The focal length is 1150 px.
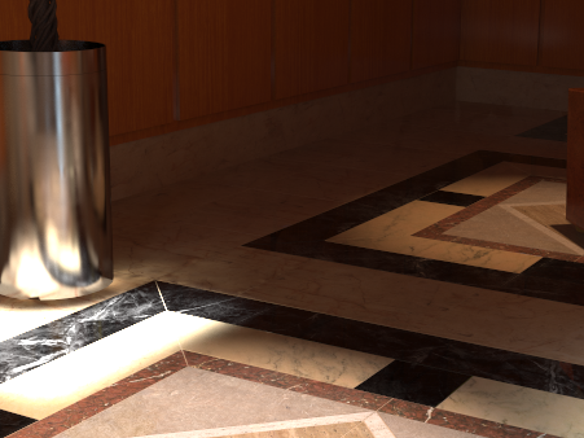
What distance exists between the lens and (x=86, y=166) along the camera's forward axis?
3.68 meters

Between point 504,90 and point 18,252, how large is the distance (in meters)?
4.79

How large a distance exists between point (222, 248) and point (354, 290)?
70 centimetres

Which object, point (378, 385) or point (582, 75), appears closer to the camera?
point (378, 385)

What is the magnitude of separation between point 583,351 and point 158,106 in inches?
99.3

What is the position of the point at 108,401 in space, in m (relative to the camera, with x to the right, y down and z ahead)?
(-0.46, 0.46, 2.95)

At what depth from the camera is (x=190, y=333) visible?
3422mm

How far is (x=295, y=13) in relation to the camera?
19.7 feet

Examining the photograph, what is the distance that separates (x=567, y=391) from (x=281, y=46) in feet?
10.9

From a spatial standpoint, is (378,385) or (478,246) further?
(478,246)

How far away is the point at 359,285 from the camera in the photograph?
12.7 feet

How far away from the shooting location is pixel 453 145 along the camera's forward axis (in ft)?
20.8

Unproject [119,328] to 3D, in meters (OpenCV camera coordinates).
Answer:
(-0.51, 0.32, 3.47)

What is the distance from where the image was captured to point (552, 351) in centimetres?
326

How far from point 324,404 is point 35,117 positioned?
134 cm

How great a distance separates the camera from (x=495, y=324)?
11.4 feet

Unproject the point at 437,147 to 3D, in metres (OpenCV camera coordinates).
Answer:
(0.80, -0.40, 6.28)

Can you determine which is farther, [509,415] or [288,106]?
[288,106]

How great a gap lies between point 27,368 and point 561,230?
2.31m

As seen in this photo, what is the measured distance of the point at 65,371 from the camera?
315cm

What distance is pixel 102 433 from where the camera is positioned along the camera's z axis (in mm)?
2766

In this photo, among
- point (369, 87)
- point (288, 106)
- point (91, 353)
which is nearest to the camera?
point (91, 353)

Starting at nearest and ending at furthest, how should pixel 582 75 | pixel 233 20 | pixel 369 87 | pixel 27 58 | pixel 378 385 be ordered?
pixel 378 385 < pixel 27 58 < pixel 233 20 < pixel 369 87 < pixel 582 75
